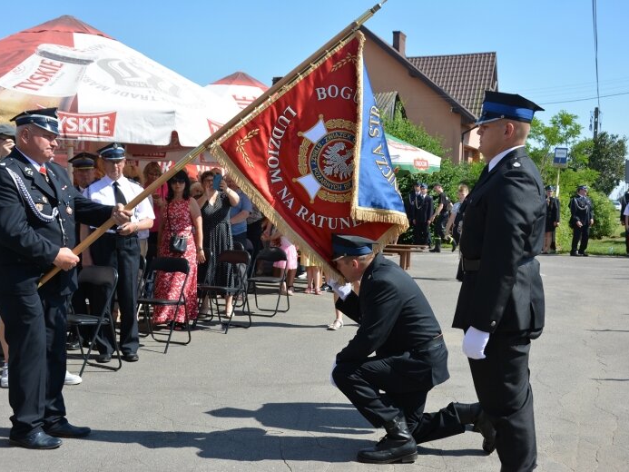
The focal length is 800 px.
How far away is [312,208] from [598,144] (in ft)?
219

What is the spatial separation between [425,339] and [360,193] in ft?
4.35

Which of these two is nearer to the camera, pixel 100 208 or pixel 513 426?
pixel 513 426

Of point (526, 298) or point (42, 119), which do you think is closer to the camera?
point (526, 298)

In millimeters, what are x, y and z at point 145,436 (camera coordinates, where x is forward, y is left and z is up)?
(5434, 1156, -1370)

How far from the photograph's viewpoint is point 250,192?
618 cm

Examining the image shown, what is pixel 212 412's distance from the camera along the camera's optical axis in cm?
605

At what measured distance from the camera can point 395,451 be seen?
4939mm

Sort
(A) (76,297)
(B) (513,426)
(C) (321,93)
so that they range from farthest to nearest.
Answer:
(A) (76,297)
(C) (321,93)
(B) (513,426)

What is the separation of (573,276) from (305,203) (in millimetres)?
12692

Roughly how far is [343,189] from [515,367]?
93.7 inches

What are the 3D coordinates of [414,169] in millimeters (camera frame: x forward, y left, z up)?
(18603, -2332, 1558)

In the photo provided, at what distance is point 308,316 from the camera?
1089 centimetres

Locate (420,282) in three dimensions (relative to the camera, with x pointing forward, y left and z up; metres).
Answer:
(15.37, -2.05, -0.90)

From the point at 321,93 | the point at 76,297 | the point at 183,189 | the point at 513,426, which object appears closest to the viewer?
the point at 513,426

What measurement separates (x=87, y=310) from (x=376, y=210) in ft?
13.2

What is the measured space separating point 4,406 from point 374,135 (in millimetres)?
3508

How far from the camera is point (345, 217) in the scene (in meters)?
6.08

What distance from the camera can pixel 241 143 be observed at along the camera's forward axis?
20.0 feet

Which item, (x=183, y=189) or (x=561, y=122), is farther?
(x=561, y=122)

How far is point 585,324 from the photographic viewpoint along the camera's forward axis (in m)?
10.8

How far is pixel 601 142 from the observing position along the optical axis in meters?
68.6

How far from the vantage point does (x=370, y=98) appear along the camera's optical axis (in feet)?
20.4
